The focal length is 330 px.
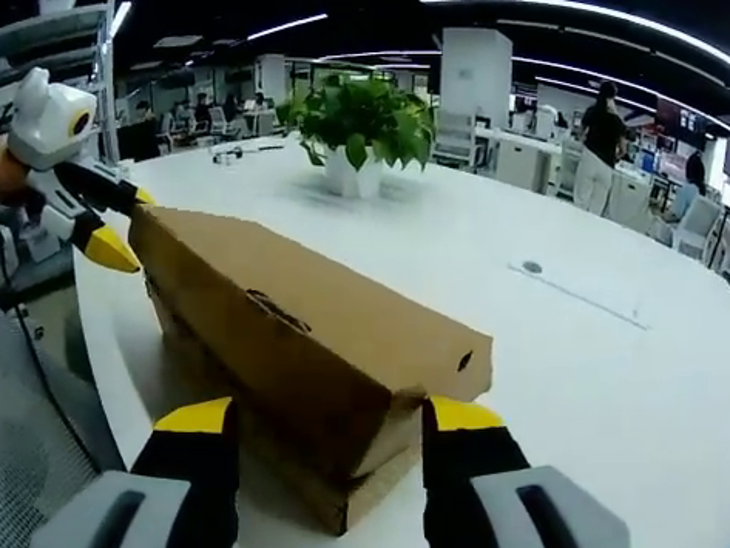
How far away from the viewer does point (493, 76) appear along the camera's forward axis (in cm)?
452.2

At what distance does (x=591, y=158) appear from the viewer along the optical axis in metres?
2.030

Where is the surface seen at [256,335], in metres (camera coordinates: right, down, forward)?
(-0.044, 0.026, 0.128)

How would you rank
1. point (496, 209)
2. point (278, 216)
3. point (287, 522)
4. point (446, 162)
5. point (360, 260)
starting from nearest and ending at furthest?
point (287, 522)
point (360, 260)
point (278, 216)
point (496, 209)
point (446, 162)

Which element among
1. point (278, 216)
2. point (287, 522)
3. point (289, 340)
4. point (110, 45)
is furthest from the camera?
point (110, 45)

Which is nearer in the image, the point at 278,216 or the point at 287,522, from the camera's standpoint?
the point at 287,522

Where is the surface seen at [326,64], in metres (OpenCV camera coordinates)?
(-0.674, -4.247, 5.574)

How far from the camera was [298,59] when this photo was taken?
5484mm

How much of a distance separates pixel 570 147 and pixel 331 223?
2779mm

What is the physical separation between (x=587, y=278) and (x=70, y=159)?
2.454 ft

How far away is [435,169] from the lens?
3.676 feet

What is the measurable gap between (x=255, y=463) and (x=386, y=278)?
0.309m

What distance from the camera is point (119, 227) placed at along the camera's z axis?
22.69 inches

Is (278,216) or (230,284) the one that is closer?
(230,284)

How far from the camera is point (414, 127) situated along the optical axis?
2.093 feet

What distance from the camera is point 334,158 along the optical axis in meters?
0.719

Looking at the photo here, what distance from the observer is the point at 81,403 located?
20.1 centimetres

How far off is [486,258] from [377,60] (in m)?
6.447

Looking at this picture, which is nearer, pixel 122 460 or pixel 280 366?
pixel 280 366

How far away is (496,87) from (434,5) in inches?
69.12

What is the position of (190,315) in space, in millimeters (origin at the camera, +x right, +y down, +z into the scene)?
(-97, 24, 163)

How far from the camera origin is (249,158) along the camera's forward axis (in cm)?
118.1

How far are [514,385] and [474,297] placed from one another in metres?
0.159
